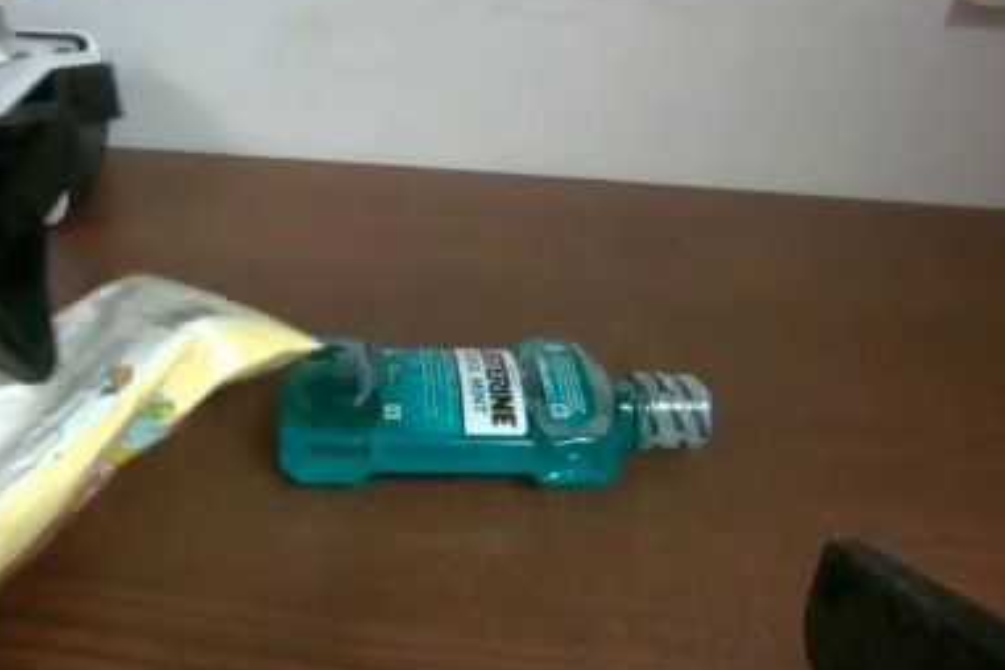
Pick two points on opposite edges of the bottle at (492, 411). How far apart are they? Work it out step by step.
True size: about 17.5 cm
Endpoints: (280, 411), (710, 411)
Size in pixels = 710 - 280 = 430 px
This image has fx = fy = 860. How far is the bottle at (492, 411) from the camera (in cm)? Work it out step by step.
Distance = focal length * true size / size in pixels = 860 * 17.5 / 430 = 35.0 cm
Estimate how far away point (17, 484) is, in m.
0.277
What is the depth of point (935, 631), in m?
0.074
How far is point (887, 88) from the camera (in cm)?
58.1
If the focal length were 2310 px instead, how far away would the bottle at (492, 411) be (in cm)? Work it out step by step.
Distance = focal length * true size / size in pixels = 2310 * 17.5 / 430 = 94.0 cm
